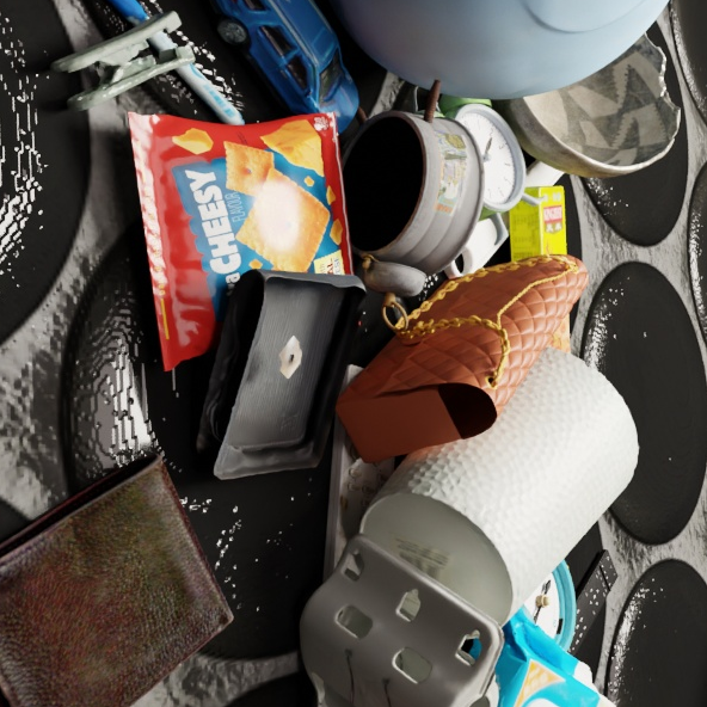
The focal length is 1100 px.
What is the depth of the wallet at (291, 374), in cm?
60.7
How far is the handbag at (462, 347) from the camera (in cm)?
69.8
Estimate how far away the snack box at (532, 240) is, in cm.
85.2
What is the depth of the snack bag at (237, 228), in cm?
61.0
